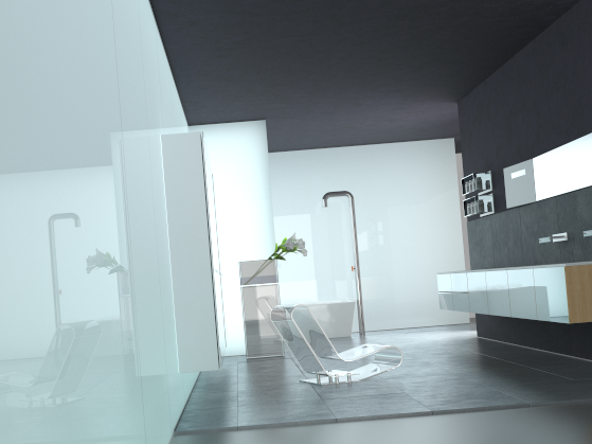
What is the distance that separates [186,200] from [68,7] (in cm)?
485

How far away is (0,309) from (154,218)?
4910mm

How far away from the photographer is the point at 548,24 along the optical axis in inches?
432

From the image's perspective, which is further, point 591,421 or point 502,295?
point 502,295

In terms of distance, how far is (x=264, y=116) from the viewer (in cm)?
1505

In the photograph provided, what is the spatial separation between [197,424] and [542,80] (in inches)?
245

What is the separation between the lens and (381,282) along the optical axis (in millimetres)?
19102

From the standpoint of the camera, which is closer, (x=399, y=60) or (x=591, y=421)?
(x=591, y=421)

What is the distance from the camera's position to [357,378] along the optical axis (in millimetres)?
10135

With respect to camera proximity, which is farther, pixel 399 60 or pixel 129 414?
pixel 399 60

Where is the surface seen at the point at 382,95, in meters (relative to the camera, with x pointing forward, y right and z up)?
(14.29, 1.29, 1.88)

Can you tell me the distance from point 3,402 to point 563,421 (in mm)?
5246

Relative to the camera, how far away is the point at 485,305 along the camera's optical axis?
1175 centimetres

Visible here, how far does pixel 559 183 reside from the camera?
10.9 m

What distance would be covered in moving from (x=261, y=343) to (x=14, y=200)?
1183 cm

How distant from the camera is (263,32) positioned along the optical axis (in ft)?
33.1

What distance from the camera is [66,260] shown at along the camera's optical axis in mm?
3321

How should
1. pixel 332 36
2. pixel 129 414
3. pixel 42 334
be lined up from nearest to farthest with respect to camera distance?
pixel 42 334, pixel 129 414, pixel 332 36

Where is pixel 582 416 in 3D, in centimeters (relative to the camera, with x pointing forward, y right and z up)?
(685, 206, -141)

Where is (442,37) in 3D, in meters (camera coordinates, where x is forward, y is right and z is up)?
(11.08, 1.67, 2.12)

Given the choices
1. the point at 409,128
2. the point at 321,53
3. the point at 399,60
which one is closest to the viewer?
the point at 321,53

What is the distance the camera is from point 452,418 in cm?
721

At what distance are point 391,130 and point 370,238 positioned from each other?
8.06 feet
